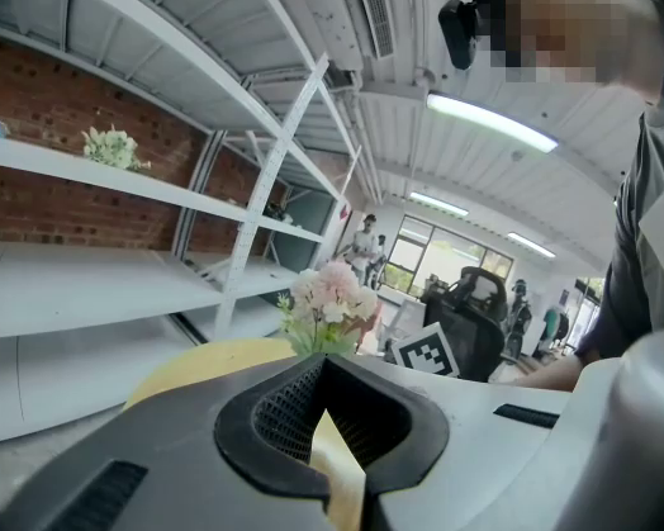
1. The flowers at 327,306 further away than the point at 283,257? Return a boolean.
false
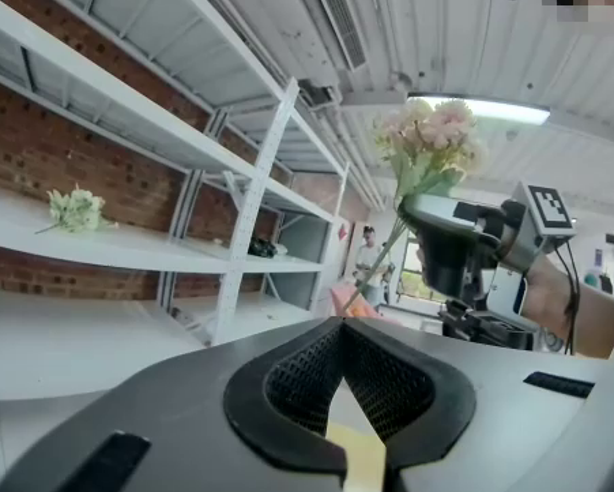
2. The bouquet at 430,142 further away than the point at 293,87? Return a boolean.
false
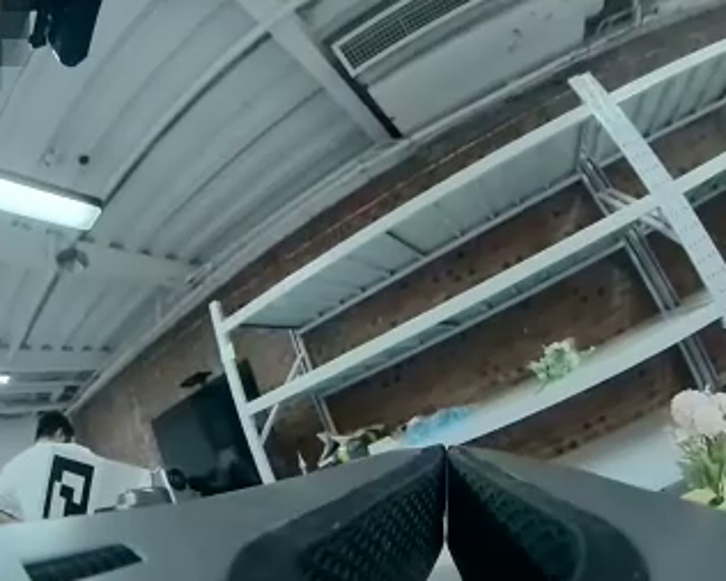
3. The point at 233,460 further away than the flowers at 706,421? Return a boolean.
true
